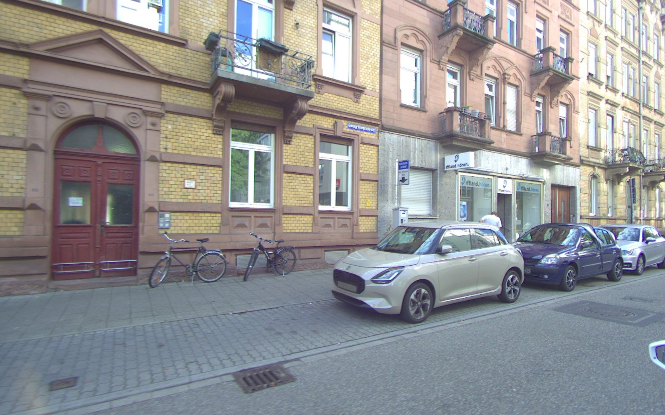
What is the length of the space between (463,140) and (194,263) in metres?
9.71

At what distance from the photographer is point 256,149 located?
8.95 m

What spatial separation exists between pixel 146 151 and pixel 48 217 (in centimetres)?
217

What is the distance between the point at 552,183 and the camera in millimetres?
17134

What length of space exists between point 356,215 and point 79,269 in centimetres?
688

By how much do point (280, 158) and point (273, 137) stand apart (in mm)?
558

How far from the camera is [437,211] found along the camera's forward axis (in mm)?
12205

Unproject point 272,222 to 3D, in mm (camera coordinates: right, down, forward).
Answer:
(-1641, 325, 8955)

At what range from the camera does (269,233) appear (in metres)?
8.87

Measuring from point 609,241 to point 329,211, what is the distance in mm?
7305

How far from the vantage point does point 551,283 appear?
25.9ft

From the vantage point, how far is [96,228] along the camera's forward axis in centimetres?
717

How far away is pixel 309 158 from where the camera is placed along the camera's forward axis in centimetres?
956

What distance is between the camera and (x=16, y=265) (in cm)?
623

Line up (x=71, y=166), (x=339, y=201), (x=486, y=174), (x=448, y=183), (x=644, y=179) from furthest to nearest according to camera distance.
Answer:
(x=644, y=179) → (x=486, y=174) → (x=448, y=183) → (x=339, y=201) → (x=71, y=166)

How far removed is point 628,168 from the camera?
19821 mm

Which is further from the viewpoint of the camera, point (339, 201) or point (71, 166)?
point (339, 201)

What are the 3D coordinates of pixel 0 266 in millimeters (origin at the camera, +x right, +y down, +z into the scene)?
(-6029, 971, 6140)

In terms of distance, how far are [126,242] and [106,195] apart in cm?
105

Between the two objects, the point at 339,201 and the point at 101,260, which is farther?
the point at 339,201

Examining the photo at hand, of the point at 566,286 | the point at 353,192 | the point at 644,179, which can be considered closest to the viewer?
the point at 566,286

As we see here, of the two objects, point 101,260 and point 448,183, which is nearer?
point 101,260

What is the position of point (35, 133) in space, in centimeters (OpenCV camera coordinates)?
(-563, -138, 641)
